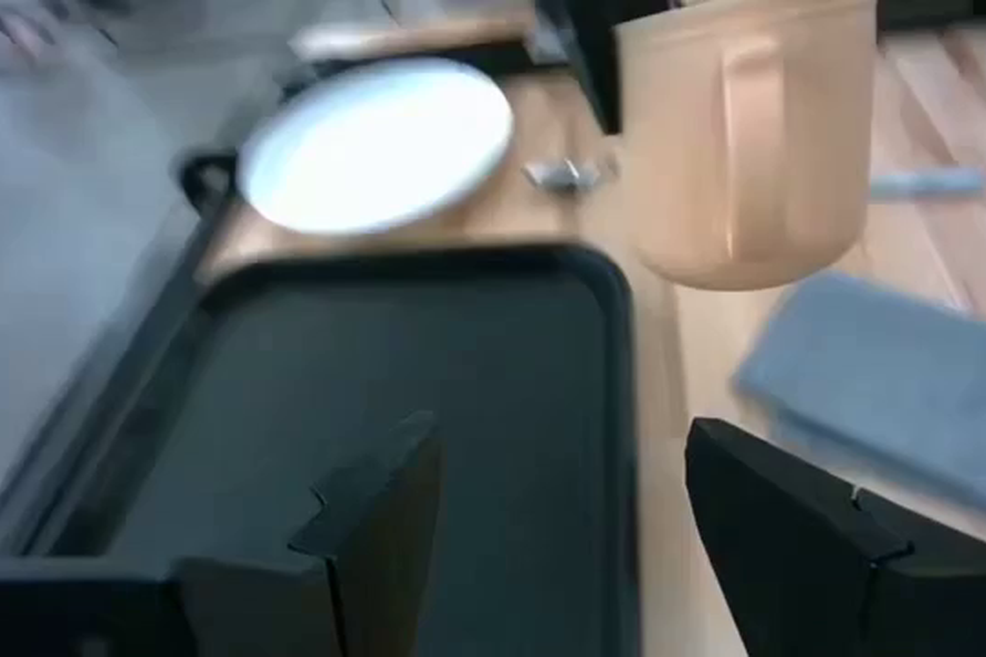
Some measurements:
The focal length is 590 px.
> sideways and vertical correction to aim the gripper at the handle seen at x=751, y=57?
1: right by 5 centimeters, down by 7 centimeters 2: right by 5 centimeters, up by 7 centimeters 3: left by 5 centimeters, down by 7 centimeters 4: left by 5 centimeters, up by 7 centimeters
2
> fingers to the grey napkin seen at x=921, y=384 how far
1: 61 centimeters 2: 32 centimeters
2
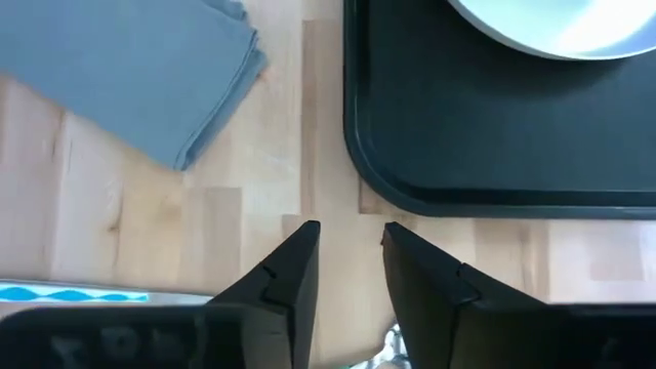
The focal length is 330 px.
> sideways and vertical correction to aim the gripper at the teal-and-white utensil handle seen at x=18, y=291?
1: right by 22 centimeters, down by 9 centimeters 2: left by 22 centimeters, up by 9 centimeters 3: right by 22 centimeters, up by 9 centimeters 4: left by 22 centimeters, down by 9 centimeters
4
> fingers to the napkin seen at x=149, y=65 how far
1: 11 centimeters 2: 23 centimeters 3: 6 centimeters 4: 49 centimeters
2
